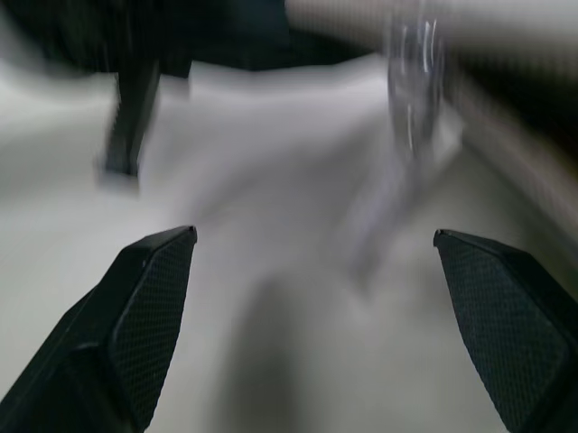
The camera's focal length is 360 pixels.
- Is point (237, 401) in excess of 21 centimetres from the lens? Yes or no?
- no
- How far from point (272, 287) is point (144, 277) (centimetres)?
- 6.2 centimetres
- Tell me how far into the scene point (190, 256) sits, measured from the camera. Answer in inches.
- 3.8 inches
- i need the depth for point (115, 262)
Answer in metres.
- 0.070 metres
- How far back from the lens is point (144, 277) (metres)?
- 0.067 metres
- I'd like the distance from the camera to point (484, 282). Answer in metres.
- 0.077 metres
